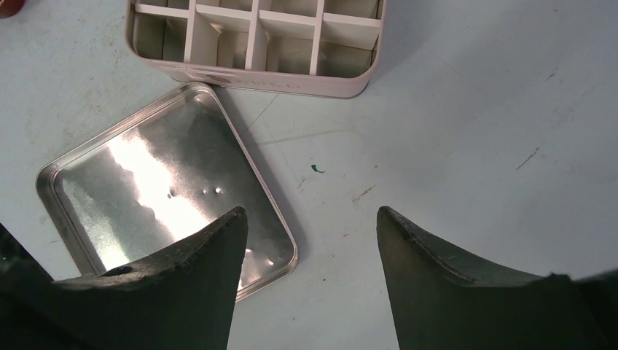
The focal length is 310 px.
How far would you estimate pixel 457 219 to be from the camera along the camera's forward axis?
270 mm

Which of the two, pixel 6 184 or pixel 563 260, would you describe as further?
pixel 6 184

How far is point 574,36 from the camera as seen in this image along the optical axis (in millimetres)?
259

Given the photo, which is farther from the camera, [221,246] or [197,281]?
[221,246]

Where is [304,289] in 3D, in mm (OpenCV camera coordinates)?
(-6, 102, 280)

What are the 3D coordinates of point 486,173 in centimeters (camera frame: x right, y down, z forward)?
(15.0, -0.2, 26.7)

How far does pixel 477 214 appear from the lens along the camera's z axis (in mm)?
269

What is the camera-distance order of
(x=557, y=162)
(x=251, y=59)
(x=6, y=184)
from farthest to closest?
(x=6, y=184), (x=557, y=162), (x=251, y=59)

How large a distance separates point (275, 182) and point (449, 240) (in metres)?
0.160

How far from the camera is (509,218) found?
26.8cm

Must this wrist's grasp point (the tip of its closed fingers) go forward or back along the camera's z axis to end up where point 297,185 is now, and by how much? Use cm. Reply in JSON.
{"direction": "forward", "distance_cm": 12.8}

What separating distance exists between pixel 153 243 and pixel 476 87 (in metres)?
0.317

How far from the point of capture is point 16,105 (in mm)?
288

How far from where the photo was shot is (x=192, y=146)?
0.916ft

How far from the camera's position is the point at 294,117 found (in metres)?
0.275

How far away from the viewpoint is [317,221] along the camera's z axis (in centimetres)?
27.7

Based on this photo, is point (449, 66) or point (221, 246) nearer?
point (221, 246)

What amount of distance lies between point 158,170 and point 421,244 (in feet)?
0.837

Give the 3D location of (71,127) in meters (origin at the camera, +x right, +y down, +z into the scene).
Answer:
(-0.221, -0.044, 0.286)

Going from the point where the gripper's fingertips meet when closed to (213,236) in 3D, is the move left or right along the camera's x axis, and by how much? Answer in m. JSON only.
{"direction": "left", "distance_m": 0.031}

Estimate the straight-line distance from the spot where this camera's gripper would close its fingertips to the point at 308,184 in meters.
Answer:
0.128

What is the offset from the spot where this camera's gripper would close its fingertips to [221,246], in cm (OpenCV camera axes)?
(-3.1, 0.7, -4.1)

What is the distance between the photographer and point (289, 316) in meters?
0.282

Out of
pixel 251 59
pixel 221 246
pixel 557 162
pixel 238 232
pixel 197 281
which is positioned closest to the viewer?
pixel 197 281

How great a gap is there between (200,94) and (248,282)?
6.82 inches

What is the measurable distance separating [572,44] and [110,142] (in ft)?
1.344

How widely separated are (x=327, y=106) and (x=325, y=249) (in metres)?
0.125
